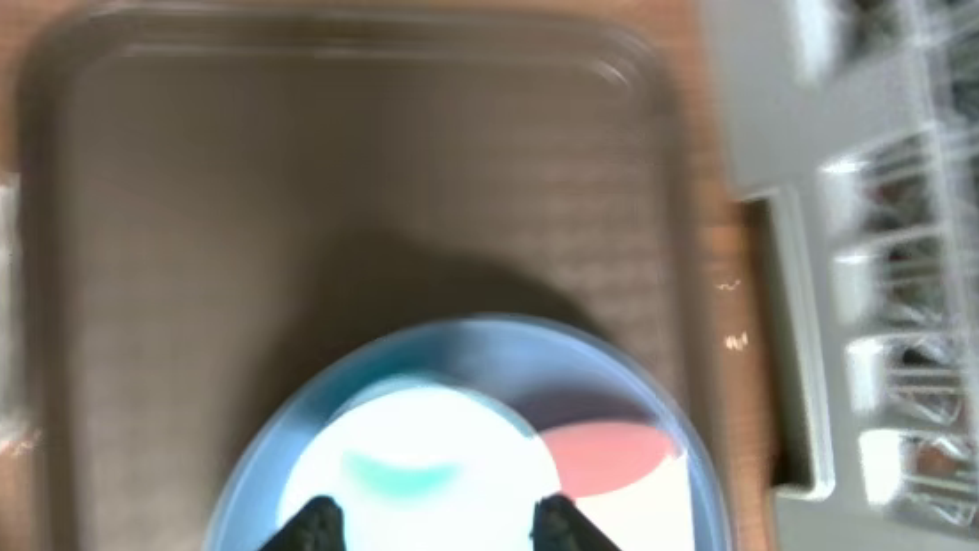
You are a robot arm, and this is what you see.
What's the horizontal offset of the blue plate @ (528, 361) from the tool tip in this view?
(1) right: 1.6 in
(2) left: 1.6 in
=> (1)
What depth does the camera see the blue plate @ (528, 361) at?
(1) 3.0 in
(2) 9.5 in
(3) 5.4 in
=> (2)
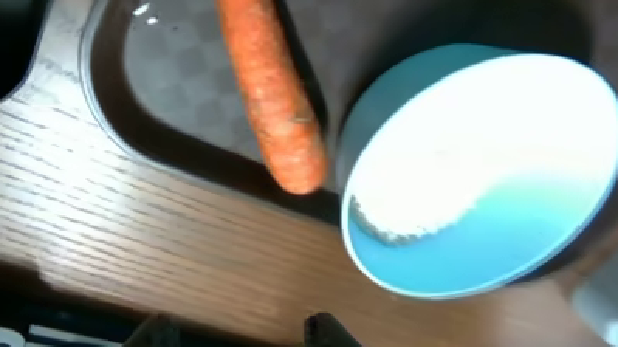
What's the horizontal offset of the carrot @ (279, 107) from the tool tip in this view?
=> Right: 0.7 in.
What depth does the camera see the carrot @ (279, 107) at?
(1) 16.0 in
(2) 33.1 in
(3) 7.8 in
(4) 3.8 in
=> (3)
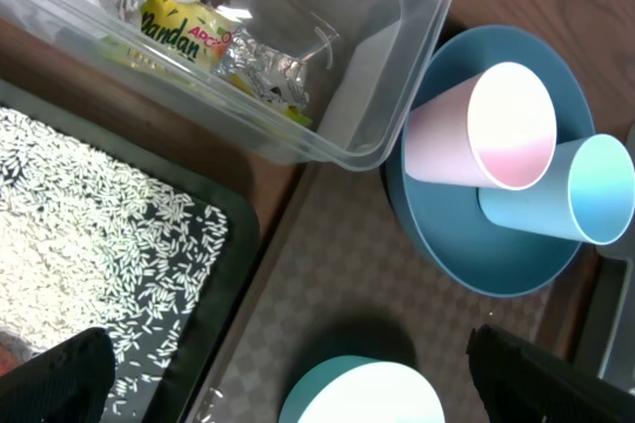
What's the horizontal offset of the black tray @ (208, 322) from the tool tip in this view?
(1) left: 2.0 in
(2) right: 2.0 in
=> (1)
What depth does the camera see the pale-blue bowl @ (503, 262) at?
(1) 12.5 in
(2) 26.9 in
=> (1)
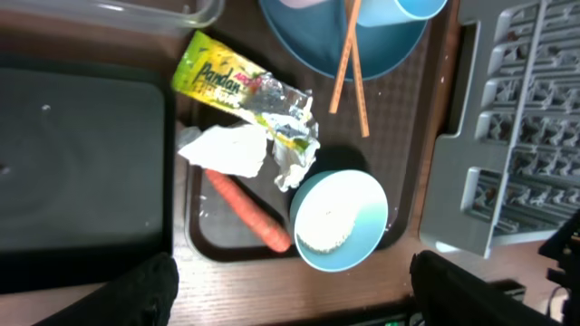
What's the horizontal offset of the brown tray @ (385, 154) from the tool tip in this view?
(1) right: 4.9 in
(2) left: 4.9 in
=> (1)
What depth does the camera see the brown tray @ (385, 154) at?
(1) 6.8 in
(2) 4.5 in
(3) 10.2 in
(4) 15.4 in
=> (4)
